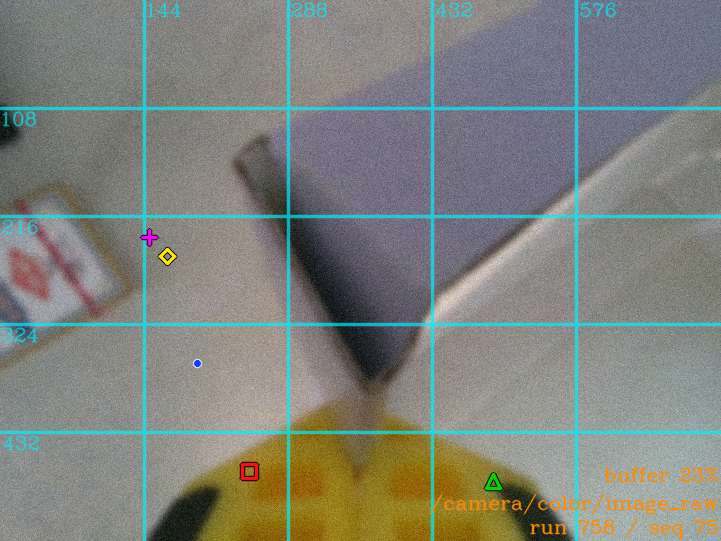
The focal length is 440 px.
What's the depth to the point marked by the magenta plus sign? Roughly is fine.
I'd estimate 22 cm.
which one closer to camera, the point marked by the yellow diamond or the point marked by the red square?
The point marked by the red square, I think.
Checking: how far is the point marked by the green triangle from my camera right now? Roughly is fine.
About 6 cm from the camera.
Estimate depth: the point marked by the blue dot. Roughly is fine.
Roughly 22 cm from the viewpoint.
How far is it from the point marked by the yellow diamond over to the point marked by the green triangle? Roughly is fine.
About 20 cm.
